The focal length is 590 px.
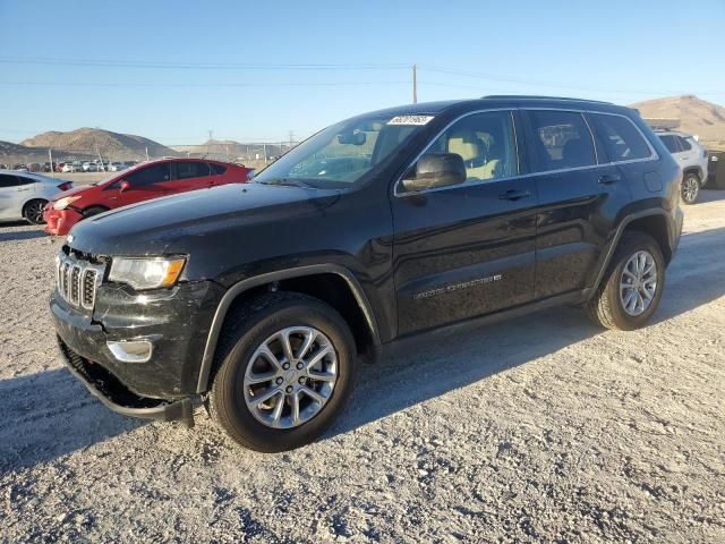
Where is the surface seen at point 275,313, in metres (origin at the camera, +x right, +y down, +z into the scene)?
(-0.44, 0.21, 3.02)

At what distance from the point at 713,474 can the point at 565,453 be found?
674mm

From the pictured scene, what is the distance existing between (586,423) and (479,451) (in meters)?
0.72

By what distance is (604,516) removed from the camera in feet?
8.40

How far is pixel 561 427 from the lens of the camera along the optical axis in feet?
11.0

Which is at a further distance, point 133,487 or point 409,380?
point 409,380

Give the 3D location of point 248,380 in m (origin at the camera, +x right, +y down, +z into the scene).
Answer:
(-0.58, 0.55, 3.02)

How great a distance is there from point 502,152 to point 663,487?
233cm

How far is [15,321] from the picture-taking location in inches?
221

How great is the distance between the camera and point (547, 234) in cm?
417

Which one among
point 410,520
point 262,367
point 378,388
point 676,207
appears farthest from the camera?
point 676,207

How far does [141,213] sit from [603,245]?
3.34 meters

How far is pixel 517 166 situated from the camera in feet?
13.5

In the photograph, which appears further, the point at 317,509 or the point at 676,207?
the point at 676,207

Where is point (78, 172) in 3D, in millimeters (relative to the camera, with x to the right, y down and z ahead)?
(-23697, -8278, 49312)

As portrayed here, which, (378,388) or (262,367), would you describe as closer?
(262,367)

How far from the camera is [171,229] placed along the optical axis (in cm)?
293

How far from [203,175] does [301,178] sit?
9.45m

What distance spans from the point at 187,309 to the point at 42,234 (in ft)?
38.0

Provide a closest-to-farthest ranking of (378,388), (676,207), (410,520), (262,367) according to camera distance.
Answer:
(410,520)
(262,367)
(378,388)
(676,207)

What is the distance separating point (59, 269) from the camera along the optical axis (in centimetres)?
338

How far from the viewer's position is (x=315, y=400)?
10.7 feet

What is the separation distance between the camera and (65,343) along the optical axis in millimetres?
3447
